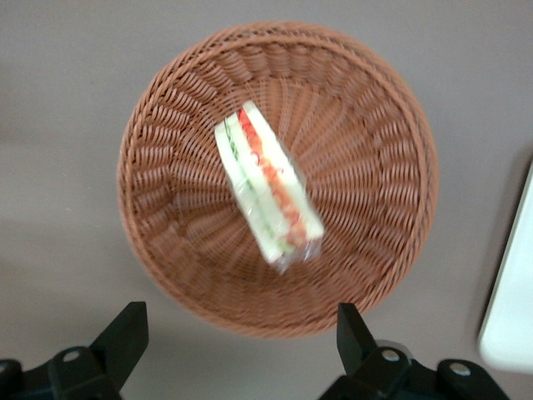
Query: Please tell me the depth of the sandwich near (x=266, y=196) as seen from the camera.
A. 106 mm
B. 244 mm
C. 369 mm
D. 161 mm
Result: B
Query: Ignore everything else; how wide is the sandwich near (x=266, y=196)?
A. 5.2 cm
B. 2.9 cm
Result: A
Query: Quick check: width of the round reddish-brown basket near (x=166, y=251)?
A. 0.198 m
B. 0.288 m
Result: B
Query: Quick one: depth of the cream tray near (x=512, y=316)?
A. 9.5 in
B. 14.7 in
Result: B
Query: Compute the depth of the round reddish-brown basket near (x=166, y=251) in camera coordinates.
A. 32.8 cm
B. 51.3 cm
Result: A
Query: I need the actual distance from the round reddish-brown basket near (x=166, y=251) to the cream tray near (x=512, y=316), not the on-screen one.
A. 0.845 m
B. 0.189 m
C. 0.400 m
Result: C
